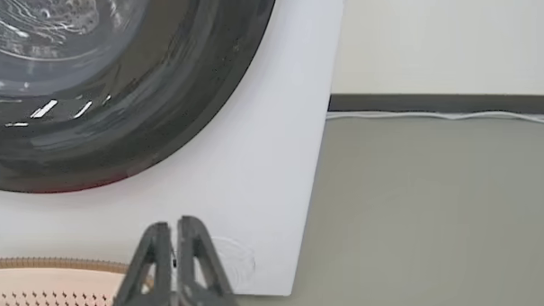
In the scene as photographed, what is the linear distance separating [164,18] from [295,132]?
0.561 feet

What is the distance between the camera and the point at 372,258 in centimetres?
68.0

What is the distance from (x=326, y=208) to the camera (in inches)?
29.45

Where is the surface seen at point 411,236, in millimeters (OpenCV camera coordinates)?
(199, 123, 717)

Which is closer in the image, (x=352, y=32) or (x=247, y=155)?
(x=247, y=155)

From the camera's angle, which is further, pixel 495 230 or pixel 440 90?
pixel 440 90

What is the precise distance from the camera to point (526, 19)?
878 millimetres

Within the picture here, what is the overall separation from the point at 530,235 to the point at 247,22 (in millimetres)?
583

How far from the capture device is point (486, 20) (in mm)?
872

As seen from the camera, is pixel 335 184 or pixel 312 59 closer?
pixel 312 59

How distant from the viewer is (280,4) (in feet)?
1.238

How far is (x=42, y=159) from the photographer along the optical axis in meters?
0.412

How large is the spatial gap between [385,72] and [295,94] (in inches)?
21.25

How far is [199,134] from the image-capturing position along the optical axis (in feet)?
1.446

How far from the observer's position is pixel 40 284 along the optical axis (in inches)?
18.14

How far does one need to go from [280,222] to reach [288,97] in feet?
0.532

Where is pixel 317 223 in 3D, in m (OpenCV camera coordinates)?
(0.067, 0.109, 0.721)

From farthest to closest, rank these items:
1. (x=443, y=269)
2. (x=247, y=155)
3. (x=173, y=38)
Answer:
1. (x=443, y=269)
2. (x=247, y=155)
3. (x=173, y=38)

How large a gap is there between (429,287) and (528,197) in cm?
26.9

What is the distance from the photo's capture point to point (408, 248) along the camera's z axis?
2.296ft

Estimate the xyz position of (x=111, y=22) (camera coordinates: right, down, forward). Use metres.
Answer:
(-0.146, -0.121, 0.390)

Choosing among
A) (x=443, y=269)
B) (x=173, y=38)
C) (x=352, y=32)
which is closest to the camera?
(x=173, y=38)

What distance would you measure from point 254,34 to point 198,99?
0.075m
